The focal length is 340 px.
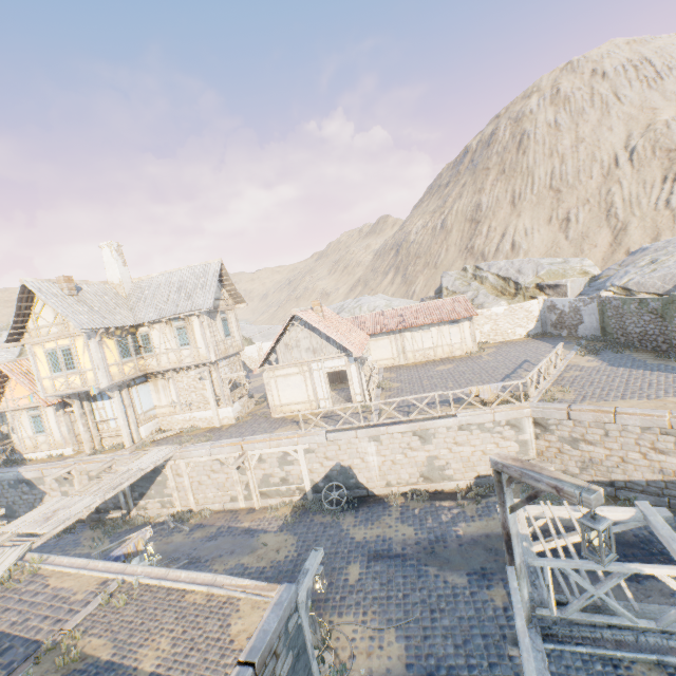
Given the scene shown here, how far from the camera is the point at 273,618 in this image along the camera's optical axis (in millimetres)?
6770

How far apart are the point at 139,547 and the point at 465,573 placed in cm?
1047

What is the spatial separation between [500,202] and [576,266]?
36.6m

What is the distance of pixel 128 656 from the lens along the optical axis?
6.58 meters

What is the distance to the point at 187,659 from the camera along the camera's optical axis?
629cm

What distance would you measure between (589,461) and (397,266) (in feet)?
221

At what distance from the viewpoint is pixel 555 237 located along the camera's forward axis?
1923 inches

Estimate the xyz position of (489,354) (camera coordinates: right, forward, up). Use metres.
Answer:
(11.37, 25.34, -1.23)

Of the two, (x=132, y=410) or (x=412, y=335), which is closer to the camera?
(x=132, y=410)

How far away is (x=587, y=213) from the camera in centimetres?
4781

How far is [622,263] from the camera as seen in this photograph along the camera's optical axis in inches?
1069

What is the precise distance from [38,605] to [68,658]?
2743 millimetres

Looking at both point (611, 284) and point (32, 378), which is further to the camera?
point (611, 284)

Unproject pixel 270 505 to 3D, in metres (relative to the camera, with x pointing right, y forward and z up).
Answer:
(-3.28, 16.53, -8.19)

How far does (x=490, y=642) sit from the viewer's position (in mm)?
8617

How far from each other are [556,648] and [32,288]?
2261 cm

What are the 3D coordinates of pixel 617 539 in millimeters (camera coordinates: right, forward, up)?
(9047, 10945, -6516)

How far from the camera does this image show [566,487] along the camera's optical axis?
14.4 feet

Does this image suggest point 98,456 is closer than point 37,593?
No

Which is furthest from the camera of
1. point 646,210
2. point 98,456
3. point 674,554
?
point 646,210

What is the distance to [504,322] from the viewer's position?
29062 millimetres

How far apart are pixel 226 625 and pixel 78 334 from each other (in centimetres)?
1641

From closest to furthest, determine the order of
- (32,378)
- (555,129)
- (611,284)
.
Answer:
(32,378)
(611,284)
(555,129)
